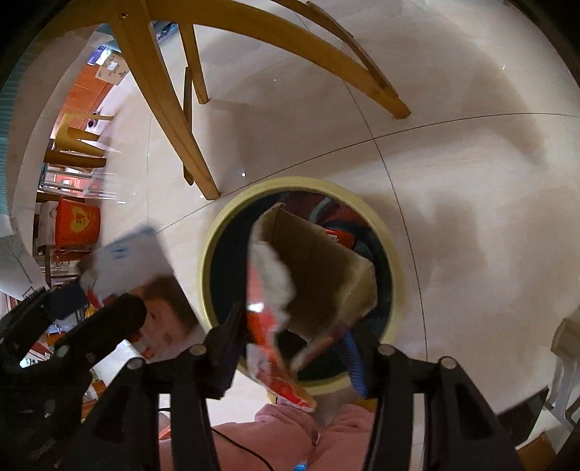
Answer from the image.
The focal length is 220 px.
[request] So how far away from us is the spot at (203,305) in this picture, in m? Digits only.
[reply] 0.252
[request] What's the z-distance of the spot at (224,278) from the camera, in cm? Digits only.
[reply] 28.8
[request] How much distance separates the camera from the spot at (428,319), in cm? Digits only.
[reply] 36.1
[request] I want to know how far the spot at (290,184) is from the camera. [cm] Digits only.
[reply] 21.1
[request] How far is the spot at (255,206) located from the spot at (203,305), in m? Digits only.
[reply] 0.135
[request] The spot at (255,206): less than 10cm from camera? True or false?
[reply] false
